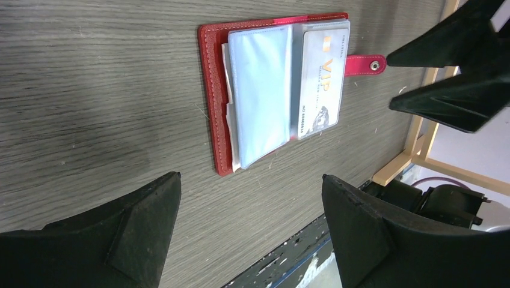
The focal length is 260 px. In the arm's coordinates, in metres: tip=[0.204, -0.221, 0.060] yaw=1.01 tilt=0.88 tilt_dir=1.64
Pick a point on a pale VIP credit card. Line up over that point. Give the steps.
Pale VIP credit card: pixel (325, 42)
Where the gripper would land: (203, 152)
Offset right in the picture ≈ 0.104 m
Offset up in the picture ≈ 0.070 m
Picture right, in the arm's axes = (cos(yaw), sin(yaw)) = (cos(1.01), sin(1.01)) = (0.532, 0.847)
Picture up, in the arm's axes = (-sin(yaw), cos(yaw)) = (-0.847, 0.532)
Move = offset right × picture right + offset up × picture up = 0.104 × (0.532, 0.847) + 0.070 × (-0.847, 0.532) = (-0.004, 0.125) m
New position = tip + move = (0.204, -0.221) + (-0.004, 0.125) = (0.200, -0.096) m
Distance to move = √((-0.004)² + 0.125²) = 0.125 m
Lined up already (within 0.02 m)? 0.125 ≥ 0.02, so no
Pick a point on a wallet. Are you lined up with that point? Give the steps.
Wallet: pixel (266, 128)
Where the gripper would land: (203, 152)
Offset right in the picture ≈ 0.049 m
Offset up in the picture ≈ 0.008 m
Picture right, in the arm's axes = (cos(yaw), sin(yaw)) = (cos(1.01), sin(1.01)) = (0.532, 0.847)
Picture up, in the arm's axes = (-sin(yaw), cos(yaw)) = (-0.847, 0.532)
Move = offset right × picture right + offset up × picture up = 0.049 × (0.532, 0.847) + 0.008 × (-0.847, 0.532) = (0.019, 0.046) m
New position = tip + move = (0.204, -0.221) + (0.019, 0.046) = (0.223, -0.175) m
Distance to move = √(0.019² + 0.046²) = 0.050 m
Lined up (within 0.02 m)? 0.050 ≥ 0.02, so no
